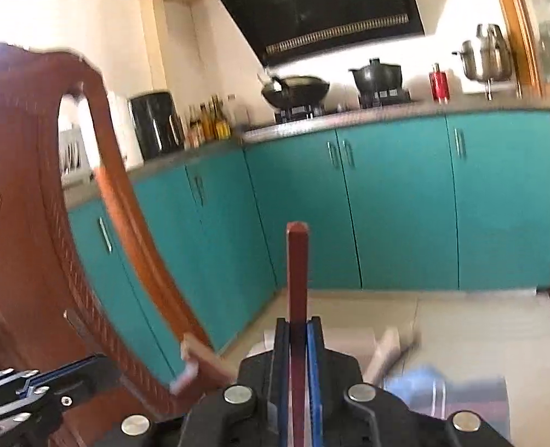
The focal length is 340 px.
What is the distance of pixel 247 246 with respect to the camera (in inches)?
57.56

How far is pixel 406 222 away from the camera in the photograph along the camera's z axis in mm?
1253

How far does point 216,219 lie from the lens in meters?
1.293

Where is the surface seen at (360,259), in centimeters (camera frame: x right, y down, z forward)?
(36.2, 15.4, 140.1)

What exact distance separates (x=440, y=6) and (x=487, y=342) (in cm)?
155.8

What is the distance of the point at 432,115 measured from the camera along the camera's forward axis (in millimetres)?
1068

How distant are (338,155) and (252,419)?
1.282 metres

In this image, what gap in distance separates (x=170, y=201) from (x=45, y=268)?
0.810 metres

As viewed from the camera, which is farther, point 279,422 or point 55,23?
point 55,23

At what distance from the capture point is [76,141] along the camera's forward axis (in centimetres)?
84.4

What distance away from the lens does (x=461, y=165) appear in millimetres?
1078

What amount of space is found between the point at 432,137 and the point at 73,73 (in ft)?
3.659

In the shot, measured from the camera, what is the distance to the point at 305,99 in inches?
57.20

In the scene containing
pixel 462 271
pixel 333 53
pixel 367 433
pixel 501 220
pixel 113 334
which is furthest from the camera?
pixel 333 53

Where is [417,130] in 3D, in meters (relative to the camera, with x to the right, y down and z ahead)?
(0.508, -0.343, 1.114)

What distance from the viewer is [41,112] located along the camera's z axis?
0.322 m

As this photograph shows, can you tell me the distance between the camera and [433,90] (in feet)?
4.623

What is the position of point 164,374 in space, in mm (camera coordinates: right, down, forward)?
(-370, 485, 978)

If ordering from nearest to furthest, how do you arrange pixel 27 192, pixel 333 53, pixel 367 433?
pixel 367 433 → pixel 27 192 → pixel 333 53

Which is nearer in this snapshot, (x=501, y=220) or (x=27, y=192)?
(x=27, y=192)

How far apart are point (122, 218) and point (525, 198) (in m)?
1.262

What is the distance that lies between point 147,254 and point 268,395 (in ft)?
1.280
